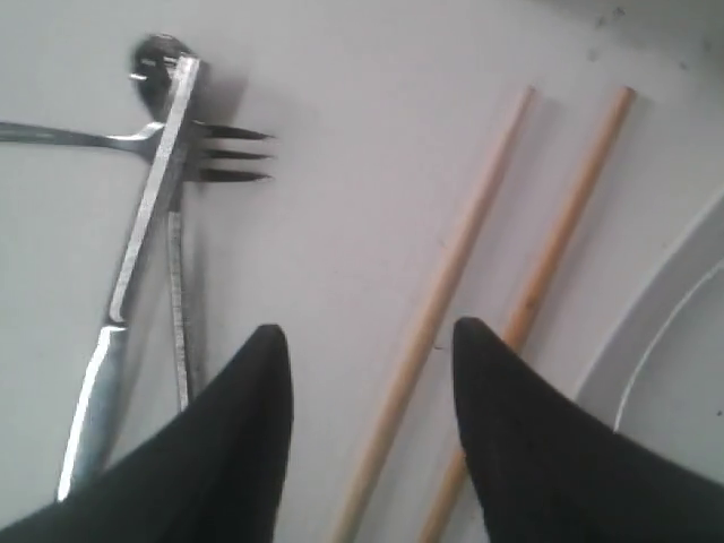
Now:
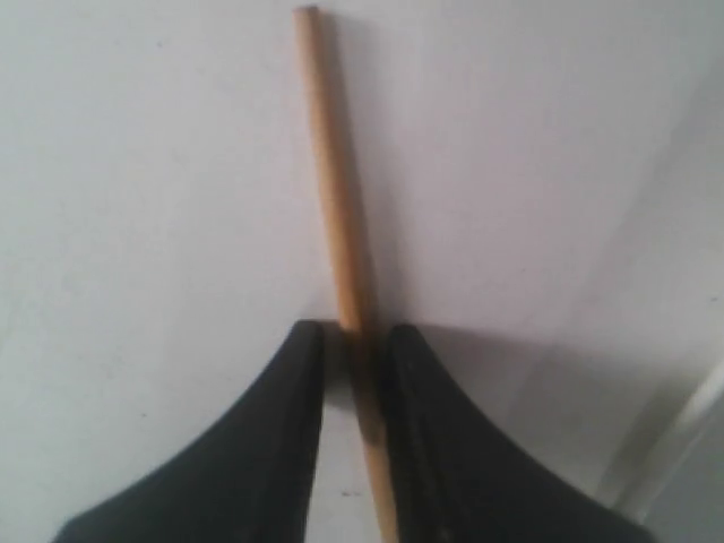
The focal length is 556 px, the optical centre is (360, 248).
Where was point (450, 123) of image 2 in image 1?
[514, 164]
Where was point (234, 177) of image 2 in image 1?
[406, 172]
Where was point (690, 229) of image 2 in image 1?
[629, 237]
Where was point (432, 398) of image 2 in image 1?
on the gripper
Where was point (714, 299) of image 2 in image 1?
[640, 276]
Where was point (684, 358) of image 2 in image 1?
[623, 308]
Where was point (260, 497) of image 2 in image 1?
on the gripper
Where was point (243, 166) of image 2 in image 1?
[411, 168]
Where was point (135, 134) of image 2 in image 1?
[365, 145]
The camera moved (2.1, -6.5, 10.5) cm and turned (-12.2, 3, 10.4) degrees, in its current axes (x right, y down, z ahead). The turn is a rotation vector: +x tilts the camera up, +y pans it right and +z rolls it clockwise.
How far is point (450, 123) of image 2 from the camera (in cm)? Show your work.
Match in image 1: (514, 164)
Lens distortion: small
Without the rotation = (514, 164) rotated by (12.2, -3, -10.4) degrees = (462, 14)
Shift in y = 14 − 123 = -109 px
Pixels from centre = 14 − 248 = -234 px
Depth = (focal length × move down − pixels from centre × move ahead) / shift = (556 × (-6.5) − (-234) × 10.5) / (-109) = (-3614 − (-2457)) / (-109) = -1157 / (-109) = 10.6 cm
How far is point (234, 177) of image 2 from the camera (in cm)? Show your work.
Match in image 1: (406, 172)
Lens distortion: small
Without the rotation = (406, 172) rotated by (12.2, -3, -10.4) degrees = (352, 42)
Shift in y = 42 − 177 = -135 px
Pixels from centre = 42 − 248 = -206 px
Depth = (focal length × move down − pixels from centre × move ahead) / shift = (556 × (-6.5) − (-206) × 10.5) / (-135) = (-3614 − (-2163)) / (-135) = -1451 / (-135) = 10.7 cm
